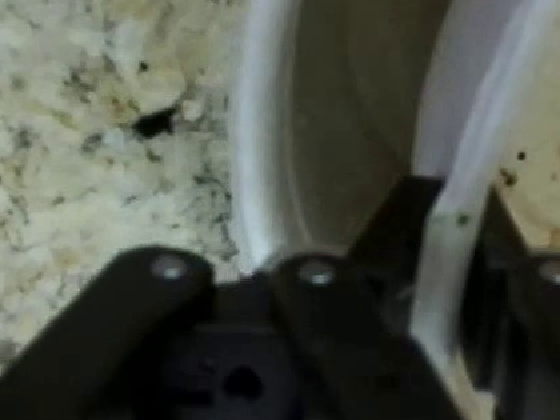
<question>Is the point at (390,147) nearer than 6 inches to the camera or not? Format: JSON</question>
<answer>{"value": false}</answer>
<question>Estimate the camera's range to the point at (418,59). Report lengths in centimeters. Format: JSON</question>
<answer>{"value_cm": 22.3}</answer>
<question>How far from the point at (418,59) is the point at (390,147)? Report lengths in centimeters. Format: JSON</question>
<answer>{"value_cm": 2.2}</answer>
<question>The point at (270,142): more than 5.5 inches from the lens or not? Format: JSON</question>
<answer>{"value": true}</answer>
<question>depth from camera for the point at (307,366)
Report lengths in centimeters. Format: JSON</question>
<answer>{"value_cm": 10.7}</answer>
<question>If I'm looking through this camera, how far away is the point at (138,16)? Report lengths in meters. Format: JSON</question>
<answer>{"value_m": 0.215}</answer>
